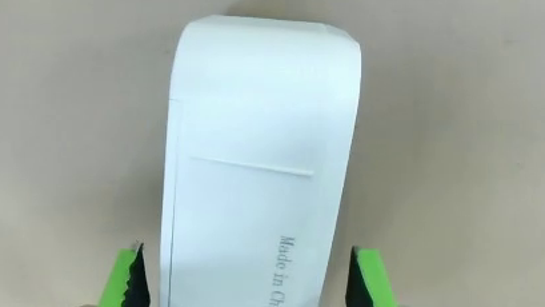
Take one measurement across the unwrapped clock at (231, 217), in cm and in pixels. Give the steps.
True size ≈ 4.6 cm
Edges: (161, 211), (335, 226)
Apparent size = √((335 - 161)² + (226 - 211)²) = 175 px
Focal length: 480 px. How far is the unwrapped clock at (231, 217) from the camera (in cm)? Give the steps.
Depth = focal length · true size / apparent size = 480 · 4.6 / 175 = 12.6 cm
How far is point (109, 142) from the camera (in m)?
0.202
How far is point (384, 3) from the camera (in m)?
0.169
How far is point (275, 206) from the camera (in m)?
0.120
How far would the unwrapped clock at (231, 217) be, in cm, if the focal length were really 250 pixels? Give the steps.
Depth = focal length · true size / apparent size = 250 · 4.6 / 175 = 6.6 cm
